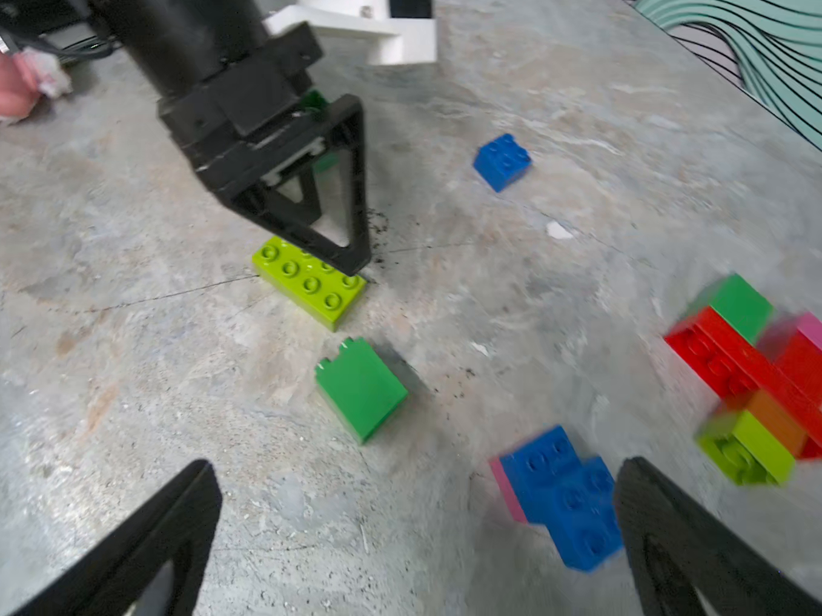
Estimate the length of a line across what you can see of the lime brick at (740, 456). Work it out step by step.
Physical size ≈ 3.6 cm
Edges: (724, 473), (767, 430)
Size in pixels = √((767 - 724)² + (473 - 430)²) = 61 px
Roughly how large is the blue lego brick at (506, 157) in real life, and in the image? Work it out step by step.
Physical size ≈ 3.6 cm
Edges: (483, 177), (519, 146)
Size in pixels = √((519 - 483)² + (177 - 146)²) = 48 px
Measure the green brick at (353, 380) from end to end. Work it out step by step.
Physical size ≈ 3.9 cm
Edges: (335, 358), (385, 418)
Size in pixels = √((385 - 335)² + (418 - 358)²) = 78 px
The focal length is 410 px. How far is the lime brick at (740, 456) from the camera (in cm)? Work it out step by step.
Distance from the camera = focal length · physical size / size in pixels = 410 · 3.6 / 61 = 24.2 cm
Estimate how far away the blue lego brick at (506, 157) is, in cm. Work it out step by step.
Distance from the camera = focal length · physical size / size in pixels = 410 · 3.6 / 48 = 30.8 cm
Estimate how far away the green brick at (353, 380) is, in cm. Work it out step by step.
Distance from the camera = focal length · physical size / size in pixels = 410 · 3.9 / 78 = 20.5 cm
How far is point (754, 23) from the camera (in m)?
0.44
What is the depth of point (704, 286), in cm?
32.3
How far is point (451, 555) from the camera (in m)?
0.21
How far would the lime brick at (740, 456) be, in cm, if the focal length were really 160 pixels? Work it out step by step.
Distance from the camera = focal length · physical size / size in pixels = 160 · 3.6 / 61 = 9.4 cm
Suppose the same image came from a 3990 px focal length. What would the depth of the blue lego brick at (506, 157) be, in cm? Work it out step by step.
Distance from the camera = focal length · physical size / size in pixels = 3990 · 3.6 / 48 = 299.2 cm
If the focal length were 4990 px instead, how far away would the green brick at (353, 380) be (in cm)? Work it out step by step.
Distance from the camera = focal length · physical size / size in pixels = 4990 · 3.9 / 78 = 249.5 cm
